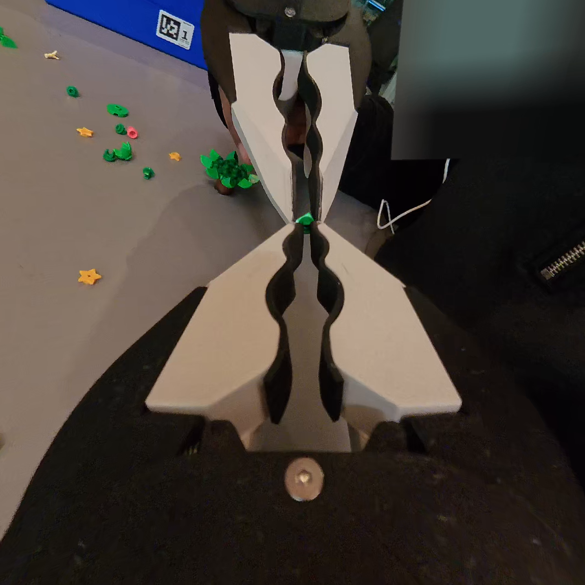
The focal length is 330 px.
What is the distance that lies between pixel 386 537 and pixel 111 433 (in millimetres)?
49

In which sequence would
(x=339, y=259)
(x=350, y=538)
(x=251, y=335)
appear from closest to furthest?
1. (x=350, y=538)
2. (x=251, y=335)
3. (x=339, y=259)

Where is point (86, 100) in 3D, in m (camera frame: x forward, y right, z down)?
(0.275, -0.176, -0.167)

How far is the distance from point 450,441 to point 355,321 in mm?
33

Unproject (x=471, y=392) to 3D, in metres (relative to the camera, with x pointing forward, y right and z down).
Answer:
(0.068, 0.037, 0.020)

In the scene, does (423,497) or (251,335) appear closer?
(423,497)

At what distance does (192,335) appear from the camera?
82 mm

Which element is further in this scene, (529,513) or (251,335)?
(251,335)

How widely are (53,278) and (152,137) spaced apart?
0.169 m

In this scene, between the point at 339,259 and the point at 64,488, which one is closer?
the point at 64,488

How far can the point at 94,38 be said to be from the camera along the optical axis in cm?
34.9

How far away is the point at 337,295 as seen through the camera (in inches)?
3.83

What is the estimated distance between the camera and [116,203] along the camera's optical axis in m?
0.221

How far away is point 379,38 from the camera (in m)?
1.618

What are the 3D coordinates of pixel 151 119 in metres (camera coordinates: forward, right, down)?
(0.297, -0.131, -0.163)

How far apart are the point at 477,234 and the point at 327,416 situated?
0.155 metres

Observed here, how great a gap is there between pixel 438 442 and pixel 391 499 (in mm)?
16

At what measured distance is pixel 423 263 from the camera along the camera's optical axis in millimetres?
248

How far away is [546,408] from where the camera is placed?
0.160 metres

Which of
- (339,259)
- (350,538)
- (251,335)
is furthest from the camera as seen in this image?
(339,259)

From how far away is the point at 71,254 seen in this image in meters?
0.186

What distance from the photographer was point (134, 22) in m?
0.373

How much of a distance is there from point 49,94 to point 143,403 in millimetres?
312
